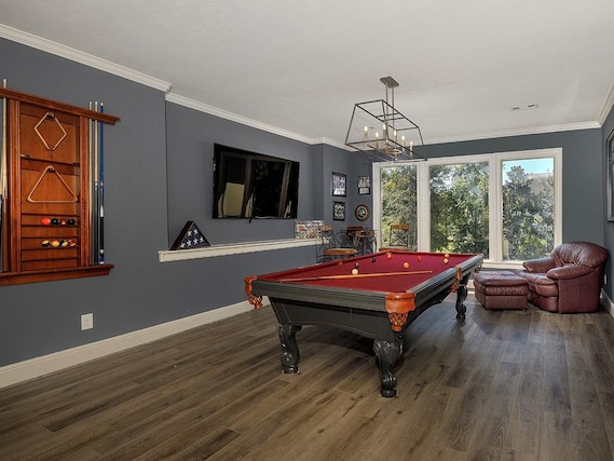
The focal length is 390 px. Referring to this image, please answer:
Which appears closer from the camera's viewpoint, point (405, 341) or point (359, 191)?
point (405, 341)

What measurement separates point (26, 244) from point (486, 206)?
21.3 ft

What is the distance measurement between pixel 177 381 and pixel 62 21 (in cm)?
283

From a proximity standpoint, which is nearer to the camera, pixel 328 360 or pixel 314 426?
pixel 314 426

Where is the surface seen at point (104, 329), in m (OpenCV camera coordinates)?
(-1.87, 0.92, 3.58)

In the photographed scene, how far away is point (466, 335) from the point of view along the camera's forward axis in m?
4.02

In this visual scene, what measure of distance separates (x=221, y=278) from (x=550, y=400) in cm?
364

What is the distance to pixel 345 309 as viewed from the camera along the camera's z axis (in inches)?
106

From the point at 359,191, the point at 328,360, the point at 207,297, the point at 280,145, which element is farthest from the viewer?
the point at 359,191

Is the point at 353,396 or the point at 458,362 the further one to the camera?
the point at 458,362

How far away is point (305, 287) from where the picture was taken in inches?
106

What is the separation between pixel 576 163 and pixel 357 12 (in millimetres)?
5002

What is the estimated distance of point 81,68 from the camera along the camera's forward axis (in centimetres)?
346

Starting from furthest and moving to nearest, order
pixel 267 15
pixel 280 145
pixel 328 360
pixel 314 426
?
pixel 280 145
pixel 328 360
pixel 267 15
pixel 314 426

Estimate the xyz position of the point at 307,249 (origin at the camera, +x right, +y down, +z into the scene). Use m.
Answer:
(0.00, 0.33, 6.60)

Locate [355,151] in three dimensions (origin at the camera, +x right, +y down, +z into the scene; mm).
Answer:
(987, -1595, 7808)

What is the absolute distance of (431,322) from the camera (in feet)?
15.0

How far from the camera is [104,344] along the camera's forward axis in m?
3.56

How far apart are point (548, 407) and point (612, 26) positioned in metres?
2.84

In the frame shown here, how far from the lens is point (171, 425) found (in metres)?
2.34

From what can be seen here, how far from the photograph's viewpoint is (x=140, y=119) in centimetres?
391

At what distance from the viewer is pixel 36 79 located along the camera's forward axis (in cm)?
316

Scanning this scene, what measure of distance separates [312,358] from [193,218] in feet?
7.91
